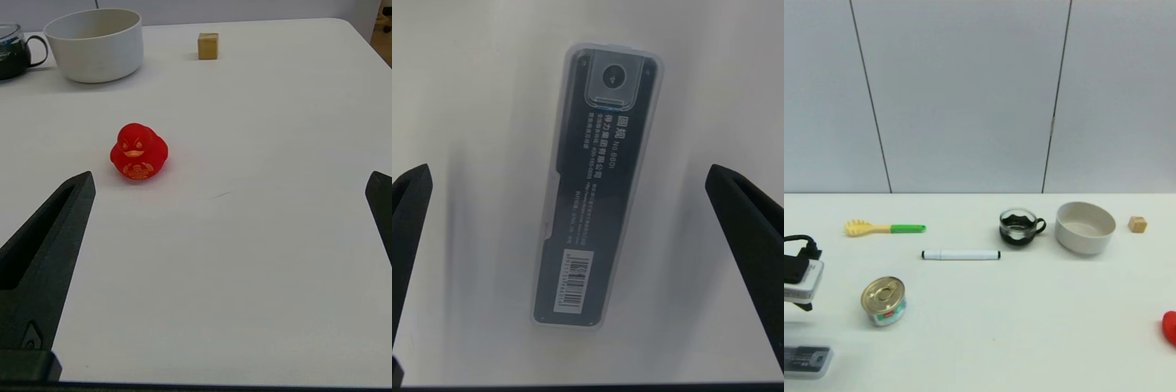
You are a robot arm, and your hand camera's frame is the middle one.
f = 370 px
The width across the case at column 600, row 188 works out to 3 cm.
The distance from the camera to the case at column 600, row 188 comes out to 15 cm.
